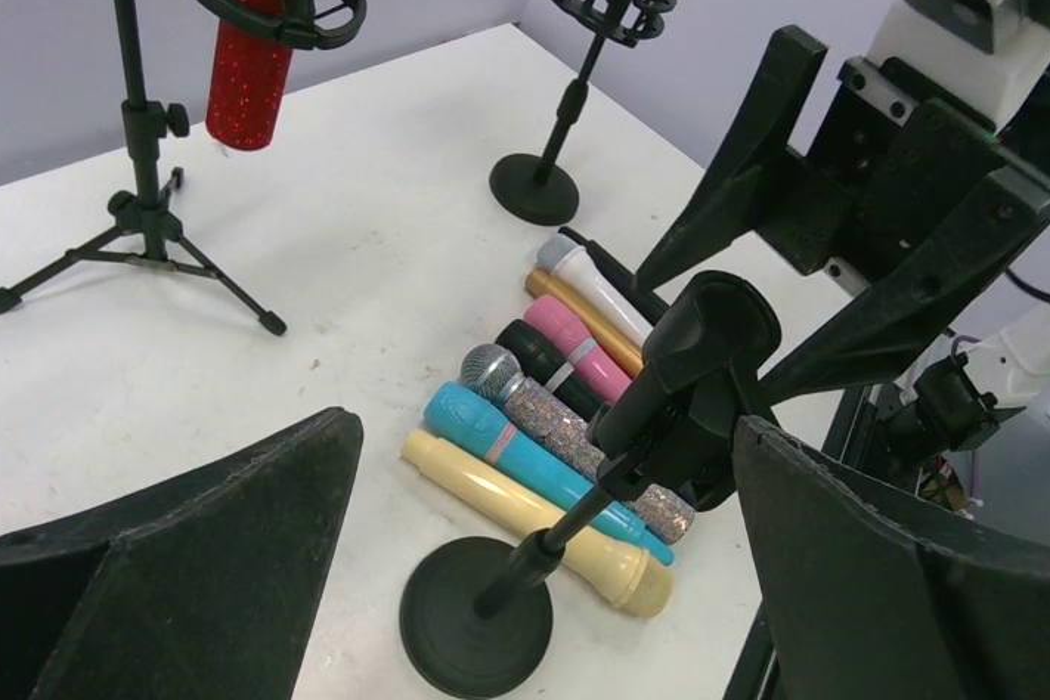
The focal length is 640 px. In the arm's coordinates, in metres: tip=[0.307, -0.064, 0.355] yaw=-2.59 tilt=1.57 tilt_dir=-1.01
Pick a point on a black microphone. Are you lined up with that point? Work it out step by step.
Black microphone: pixel (539, 359)
Going straight down, the gripper lands: below the picture
Error right in the picture: about 0.100 m
Error up in the picture: about 0.277 m
Picture right, in the arm's axes = (cos(yaw), sin(yaw)) = (cos(-2.59), sin(-2.59)) = (-0.852, -0.524)
Picture up, in the arm's axes = (-sin(yaw), cos(yaw)) = (0.524, -0.852)
Move = error right * picture right + error up * picture up = 0.100 * (-0.852, -0.524) + 0.277 * (0.524, -0.852) = (0.060, -0.288) m
Goal = tip + move = (0.307, -0.064) + (0.060, -0.288) = (0.367, -0.352) m
Length of the move = sqrt(0.060^2 + (-0.288)^2) = 0.294 m
Lined up (within 0.02 m)? 0.294 >= 0.02, so no
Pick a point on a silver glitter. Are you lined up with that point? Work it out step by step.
Silver glitter: pixel (539, 415)
Going straight down, the gripper lands: below the picture
Error right in the picture: about 0.103 m
Error up in the picture: about 0.219 m
Picture right, in the arm's axes = (cos(yaw), sin(yaw)) = (cos(-2.59), sin(-2.59)) = (-0.852, -0.524)
Picture up, in the arm's axes = (-sin(yaw), cos(yaw)) = (0.524, -0.852)
Move = error right * picture right + error up * picture up = 0.103 * (-0.852, -0.524) + 0.219 * (0.524, -0.852) = (0.027, -0.241) m
Goal = tip + move = (0.307, -0.064) + (0.027, -0.241) = (0.334, -0.305) m
Length of the move = sqrt(0.027^2 + (-0.241)^2) = 0.243 m
Lined up (within 0.02 m)? 0.243 >= 0.02, so no
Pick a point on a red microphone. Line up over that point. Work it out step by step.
Red microphone: pixel (253, 58)
Going straight down, the gripper lands: below the picture
Error right in the picture: about -0.144 m
Error up in the picture: about 0.264 m
Picture right, in the arm's axes = (cos(yaw), sin(yaw)) = (cos(-2.59), sin(-2.59)) = (-0.852, -0.524)
Picture up, in the arm's axes = (-sin(yaw), cos(yaw)) = (0.524, -0.852)
Move = error right * picture right + error up * picture up = -0.144 * (-0.852, -0.524) + 0.264 * (0.524, -0.852) = (0.261, -0.149) m
Goal = tip + move = (0.307, -0.064) + (0.261, -0.149) = (0.568, -0.213) m
Length of the move = sqrt(0.261^2 + (-0.149)^2) = 0.301 m
Lined up before the move (within 0.02 m)? 0.301 >= 0.02, so no
